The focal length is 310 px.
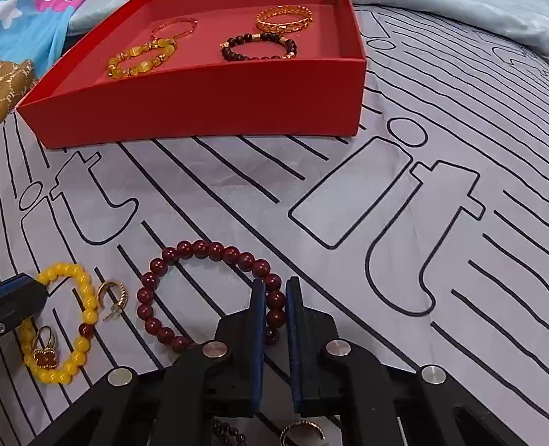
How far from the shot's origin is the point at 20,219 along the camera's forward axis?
16.5 cm

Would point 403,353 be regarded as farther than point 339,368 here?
Yes

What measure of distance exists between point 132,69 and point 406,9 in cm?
30.8

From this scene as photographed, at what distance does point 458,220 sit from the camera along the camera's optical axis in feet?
0.44

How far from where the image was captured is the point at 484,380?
0.10 metres

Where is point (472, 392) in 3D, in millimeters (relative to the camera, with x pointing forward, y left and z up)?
(94, -82, -72)

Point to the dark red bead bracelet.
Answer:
[211,292]

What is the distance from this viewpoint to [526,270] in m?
0.12

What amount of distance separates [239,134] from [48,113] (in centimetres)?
13.9

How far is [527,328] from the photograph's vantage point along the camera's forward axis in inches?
4.01

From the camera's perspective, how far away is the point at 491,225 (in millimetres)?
131

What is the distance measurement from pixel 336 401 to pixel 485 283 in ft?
0.32

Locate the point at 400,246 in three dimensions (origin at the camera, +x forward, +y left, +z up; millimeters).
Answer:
(133, -58, -11)

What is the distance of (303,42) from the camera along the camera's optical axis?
234 mm

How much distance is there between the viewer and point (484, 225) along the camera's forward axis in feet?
0.43

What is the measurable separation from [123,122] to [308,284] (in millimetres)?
146

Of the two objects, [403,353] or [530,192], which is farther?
[530,192]

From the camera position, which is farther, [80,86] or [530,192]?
[80,86]
